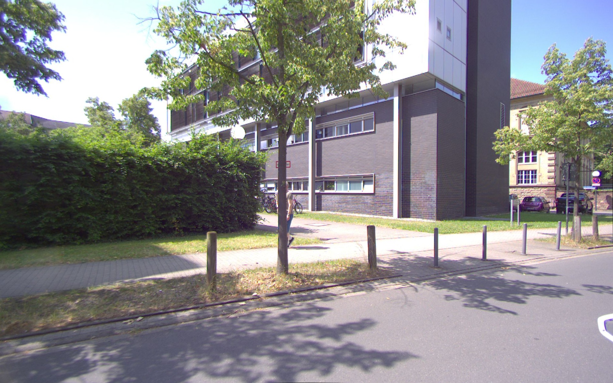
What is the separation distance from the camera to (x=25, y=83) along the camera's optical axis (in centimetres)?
438

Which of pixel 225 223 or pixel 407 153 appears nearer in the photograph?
pixel 225 223

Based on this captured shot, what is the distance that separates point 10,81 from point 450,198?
19215 mm

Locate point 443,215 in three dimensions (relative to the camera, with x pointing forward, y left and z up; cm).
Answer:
(1772, -758, -118)

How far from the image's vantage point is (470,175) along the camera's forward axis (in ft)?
70.7

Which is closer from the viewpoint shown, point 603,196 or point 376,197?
point 376,197

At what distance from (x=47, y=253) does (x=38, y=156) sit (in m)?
2.62

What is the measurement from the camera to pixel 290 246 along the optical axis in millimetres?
8253

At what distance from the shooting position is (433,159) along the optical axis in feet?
56.8

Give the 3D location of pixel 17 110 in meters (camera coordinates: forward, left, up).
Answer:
(45.18, 41.89, 11.48)

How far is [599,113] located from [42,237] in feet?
53.5

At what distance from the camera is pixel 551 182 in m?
35.6

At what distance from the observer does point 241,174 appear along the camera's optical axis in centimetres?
1105

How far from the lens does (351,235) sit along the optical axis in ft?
33.1

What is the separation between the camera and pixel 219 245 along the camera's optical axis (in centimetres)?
802

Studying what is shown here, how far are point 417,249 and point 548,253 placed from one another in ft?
11.1

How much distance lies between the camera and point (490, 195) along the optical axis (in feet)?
77.4

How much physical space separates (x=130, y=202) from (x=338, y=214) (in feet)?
36.0

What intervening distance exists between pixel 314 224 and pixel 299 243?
4533 mm

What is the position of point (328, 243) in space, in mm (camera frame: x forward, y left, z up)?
(8701, -529, -1320)

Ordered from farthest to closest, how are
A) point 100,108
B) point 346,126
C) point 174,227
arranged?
point 100,108, point 346,126, point 174,227

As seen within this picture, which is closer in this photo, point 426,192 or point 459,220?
point 459,220

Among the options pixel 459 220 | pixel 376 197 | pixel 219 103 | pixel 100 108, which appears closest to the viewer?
pixel 219 103
